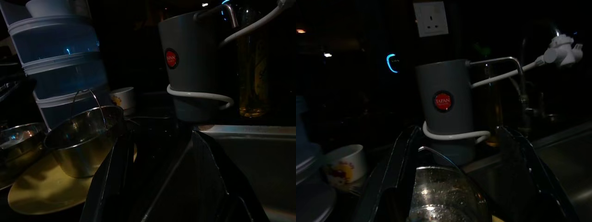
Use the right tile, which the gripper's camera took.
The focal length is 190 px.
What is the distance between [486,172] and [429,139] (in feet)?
0.51

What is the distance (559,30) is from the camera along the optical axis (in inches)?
15.24

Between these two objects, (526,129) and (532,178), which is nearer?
(532,178)

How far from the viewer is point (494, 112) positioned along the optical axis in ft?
1.62

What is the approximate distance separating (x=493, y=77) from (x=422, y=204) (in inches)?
13.57

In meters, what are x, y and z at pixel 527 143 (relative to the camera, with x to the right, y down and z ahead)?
(0.037, 0.015, 0.083)

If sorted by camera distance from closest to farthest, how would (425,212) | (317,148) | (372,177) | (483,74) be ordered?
(372,177) → (425,212) → (317,148) → (483,74)

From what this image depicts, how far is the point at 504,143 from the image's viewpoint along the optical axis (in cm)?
9.6

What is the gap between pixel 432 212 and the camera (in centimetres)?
26.3

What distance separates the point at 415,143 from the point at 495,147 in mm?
456

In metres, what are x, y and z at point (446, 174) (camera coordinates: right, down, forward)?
(0.002, 0.096, 0.279)

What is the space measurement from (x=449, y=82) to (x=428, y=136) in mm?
134

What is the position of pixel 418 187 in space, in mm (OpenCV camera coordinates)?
(-39, 116, 279)

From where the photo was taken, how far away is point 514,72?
440 mm

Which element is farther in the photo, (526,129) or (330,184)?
(526,129)

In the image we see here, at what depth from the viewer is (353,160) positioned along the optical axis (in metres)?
0.40

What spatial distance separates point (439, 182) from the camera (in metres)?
0.28

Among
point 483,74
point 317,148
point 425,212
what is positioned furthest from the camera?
point 483,74

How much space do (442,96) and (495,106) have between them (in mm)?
162

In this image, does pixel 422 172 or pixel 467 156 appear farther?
pixel 467 156

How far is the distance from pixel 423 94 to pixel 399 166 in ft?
1.18

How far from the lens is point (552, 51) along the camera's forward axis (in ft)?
1.20

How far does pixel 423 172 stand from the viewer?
0.925 feet
